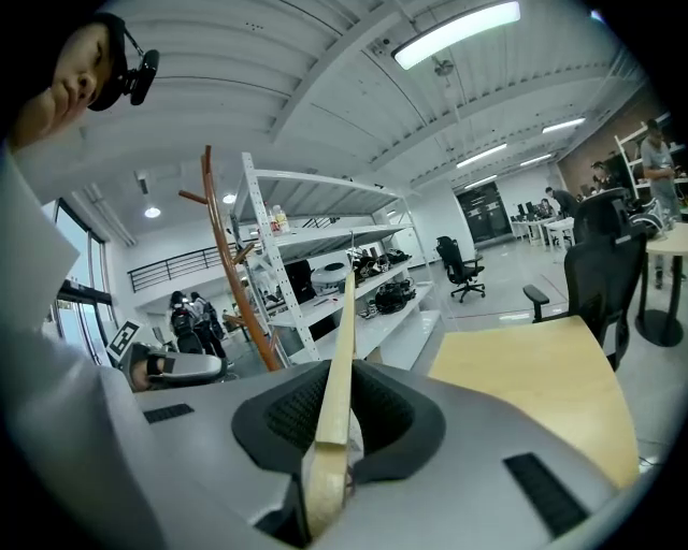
- Point (443, 293) or point (445, 368), which one's closer?
- Point (445, 368).
- Point (419, 312) or point (406, 305), which one's closer?
- Point (406, 305).
- Point (405, 158) or point (473, 350), which one's closer?
- Point (473, 350).
- Could you work out the distance between point (419, 312) and point (406, 305), in metres?
- 0.96 metres.
- How far does the camera sit from point (391, 164), in metres?
- 2.86 metres.
- If you stretched a string from point (405, 158) straight to point (443, 293), how long would it be, in metres?
- 2.82 metres.
